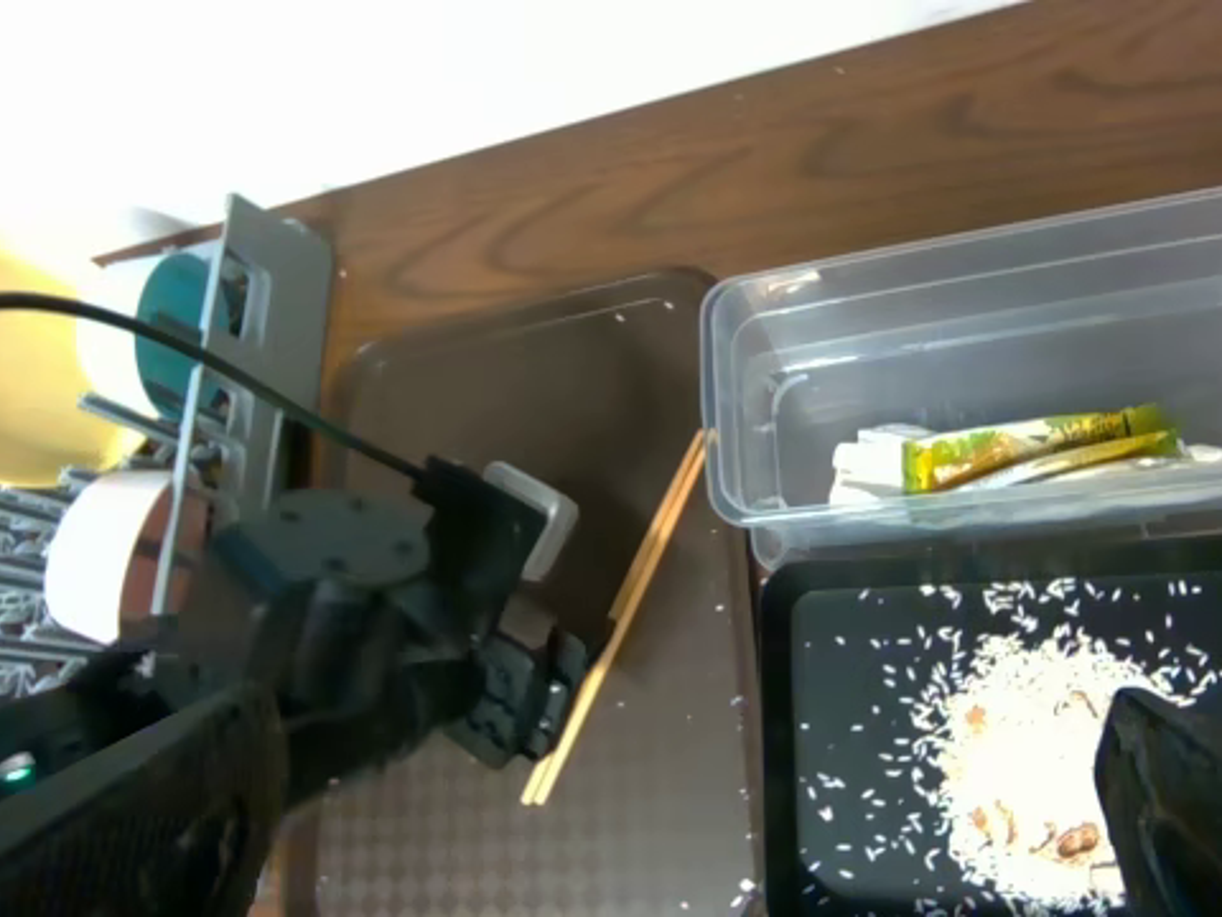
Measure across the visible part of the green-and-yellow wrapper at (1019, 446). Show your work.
Actual size ≈ 12.8 cm
Edges: (906, 469), (1165, 417)
Size in pixels = √((1165 − 906)² + (469 − 417)²) = 264 px
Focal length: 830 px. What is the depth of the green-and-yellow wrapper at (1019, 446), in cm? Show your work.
Distance from the camera = focal length × actual size ÷ size in pixels = 830 × 12.8 ÷ 264 = 40.2 cm
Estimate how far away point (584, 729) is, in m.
0.47
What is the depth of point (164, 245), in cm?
72.3
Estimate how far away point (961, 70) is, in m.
0.55
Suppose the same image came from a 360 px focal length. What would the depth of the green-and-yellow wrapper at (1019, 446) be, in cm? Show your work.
Distance from the camera = focal length × actual size ÷ size in pixels = 360 × 12.8 ÷ 264 = 17.5 cm
